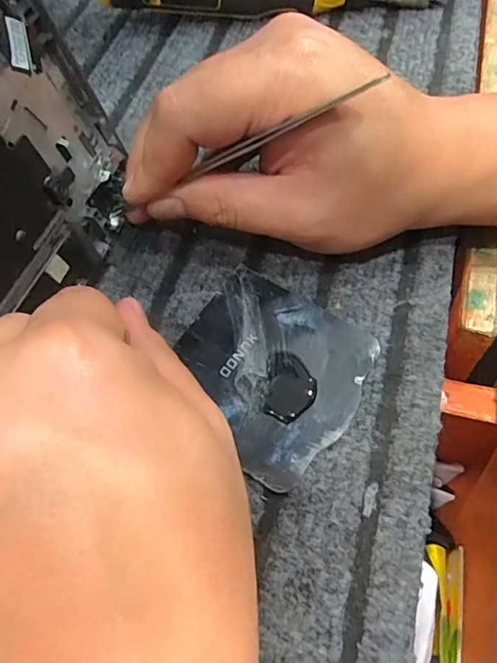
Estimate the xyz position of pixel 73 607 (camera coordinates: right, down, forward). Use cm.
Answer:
(-3.5, 5.6, 10.2)

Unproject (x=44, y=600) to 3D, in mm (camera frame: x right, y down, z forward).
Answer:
(-41, 54, 101)

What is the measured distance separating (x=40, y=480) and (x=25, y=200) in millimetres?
123

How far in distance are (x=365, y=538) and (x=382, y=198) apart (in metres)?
0.129

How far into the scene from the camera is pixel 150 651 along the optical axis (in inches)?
4.11

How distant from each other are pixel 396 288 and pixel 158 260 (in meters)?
0.113

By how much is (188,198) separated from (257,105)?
4.9cm

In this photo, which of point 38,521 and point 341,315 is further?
point 341,315

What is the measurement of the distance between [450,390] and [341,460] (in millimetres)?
72

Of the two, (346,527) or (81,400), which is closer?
(81,400)

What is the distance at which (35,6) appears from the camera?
181 mm

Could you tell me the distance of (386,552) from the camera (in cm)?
17.8

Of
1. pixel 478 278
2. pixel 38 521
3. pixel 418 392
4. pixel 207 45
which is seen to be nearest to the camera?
pixel 38 521

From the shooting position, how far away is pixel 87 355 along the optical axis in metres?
0.114

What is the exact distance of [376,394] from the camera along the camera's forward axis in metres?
0.206

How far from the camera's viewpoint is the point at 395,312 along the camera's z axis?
0.225 meters

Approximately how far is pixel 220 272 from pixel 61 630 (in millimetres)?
165

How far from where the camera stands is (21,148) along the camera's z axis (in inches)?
7.20

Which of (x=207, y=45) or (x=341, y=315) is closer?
(x=341, y=315)

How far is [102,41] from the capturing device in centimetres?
33.5

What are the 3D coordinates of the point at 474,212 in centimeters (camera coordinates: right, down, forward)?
(9.9, -5.2, 22.0)

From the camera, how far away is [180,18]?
1.097 ft

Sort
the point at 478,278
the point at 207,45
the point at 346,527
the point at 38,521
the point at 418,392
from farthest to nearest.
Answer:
1. the point at 207,45
2. the point at 478,278
3. the point at 418,392
4. the point at 346,527
5. the point at 38,521
